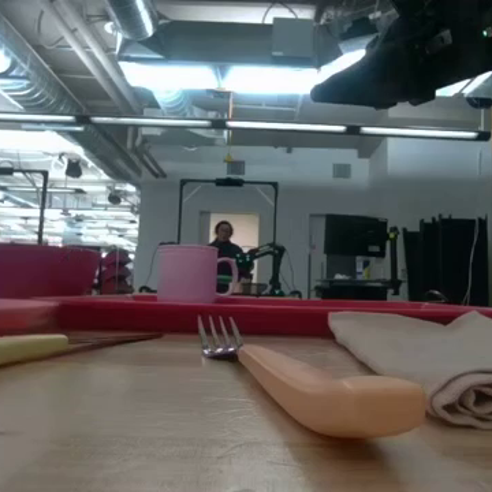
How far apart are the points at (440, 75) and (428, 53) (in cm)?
3.4
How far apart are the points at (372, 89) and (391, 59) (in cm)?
2.7
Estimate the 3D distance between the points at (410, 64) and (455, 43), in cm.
5.5
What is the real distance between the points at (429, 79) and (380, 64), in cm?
4.0
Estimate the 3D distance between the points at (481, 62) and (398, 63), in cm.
7.3
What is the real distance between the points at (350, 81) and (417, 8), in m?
0.08
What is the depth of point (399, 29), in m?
0.33
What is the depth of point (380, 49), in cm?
34.2
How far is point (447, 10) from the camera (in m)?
0.27
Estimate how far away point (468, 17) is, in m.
0.28
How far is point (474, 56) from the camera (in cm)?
28.0
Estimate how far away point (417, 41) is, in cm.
32.7
